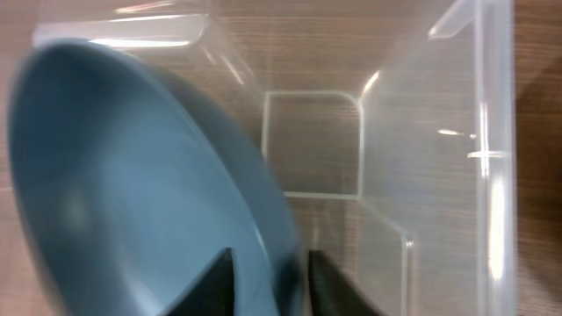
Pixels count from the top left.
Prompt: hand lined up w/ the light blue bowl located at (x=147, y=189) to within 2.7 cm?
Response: No.

